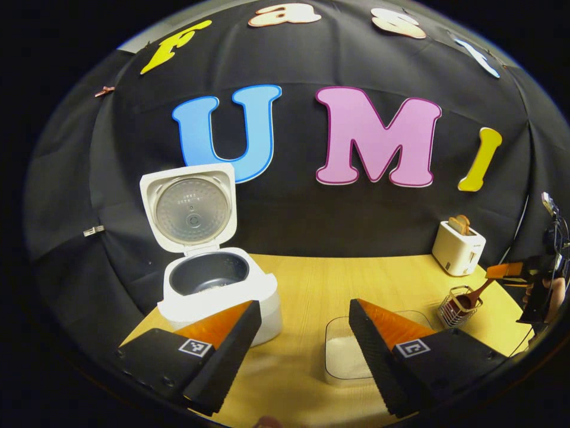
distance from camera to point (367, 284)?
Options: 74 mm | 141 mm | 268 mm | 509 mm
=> 509 mm
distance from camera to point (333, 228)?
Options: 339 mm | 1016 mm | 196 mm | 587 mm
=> 587 mm
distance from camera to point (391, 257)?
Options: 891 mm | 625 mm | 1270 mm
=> 625 mm
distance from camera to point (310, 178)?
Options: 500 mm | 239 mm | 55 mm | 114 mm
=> 500 mm
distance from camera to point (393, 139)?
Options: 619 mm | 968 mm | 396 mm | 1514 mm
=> 396 mm
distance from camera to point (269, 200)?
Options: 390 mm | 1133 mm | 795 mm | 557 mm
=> 557 mm
